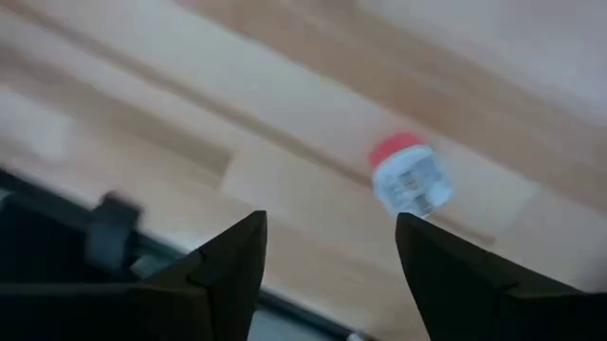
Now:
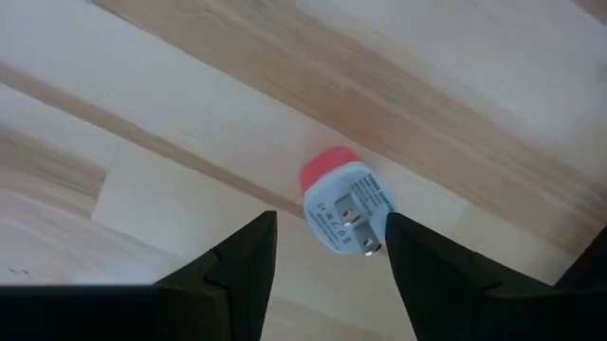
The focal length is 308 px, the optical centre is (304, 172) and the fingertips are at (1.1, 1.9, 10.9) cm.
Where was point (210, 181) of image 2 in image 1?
[303, 161]
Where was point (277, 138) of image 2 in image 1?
[353, 124]
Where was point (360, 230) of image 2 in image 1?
[420, 199]
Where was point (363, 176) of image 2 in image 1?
[424, 157]
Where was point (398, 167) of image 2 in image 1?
[461, 148]
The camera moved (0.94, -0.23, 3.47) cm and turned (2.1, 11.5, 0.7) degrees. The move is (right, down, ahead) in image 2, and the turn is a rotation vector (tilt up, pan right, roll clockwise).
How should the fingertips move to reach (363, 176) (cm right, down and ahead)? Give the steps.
Match in image 1: (424, 157)
Lens distortion: small
Corrected for the turn = (424, 157) rotated by (-2.1, -11.5, -0.7) degrees = (357, 168)
Parallax in y = 168 - 176 = -8 px, too small to triangulate
Estimated depth: about 10.8 cm
Right of the camera = (x - centre x) * depth / focal length = (363 - 304) * 10.8 / 308 = 2.1 cm
Down from the camera = (y - centre y) * depth / focal length = (176 - 172) * 10.8 / 308 = 0.1 cm
From the fingertips = (right, down, depth) - fingertips = (2.1, 0.1, 10.8) - (1.1, 1.9, 10.9) = (1.0, -1.8, -0.1) cm
Would closing now pinch that exact spot? maybe
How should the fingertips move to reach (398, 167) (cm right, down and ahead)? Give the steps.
Match in image 1: (461, 148)
Lens distortion: small
Corrected for the turn = (461, 148) rotated by (-2.1, -11.5, -0.7) degrees = (389, 159)
Parallax in x = 389 - 398 = -9 px, too small to triangulate
Estimated depth: about 13.6 cm
Right of the camera = (x - centre x) * depth / focal length = (398 - 304) * 13.6 / 308 = 4.2 cm
Down from the camera = (y - centre y) * depth / focal length = (167 - 172) * 13.6 / 308 = -0.2 cm
From the fingertips = (right, down, depth) - fingertips = (4.2, -0.2, 13.6) - (1.1, 1.9, 10.9) = (3.1, -2.1, 2.7) cm
Would closing now pinch that exact spot? no
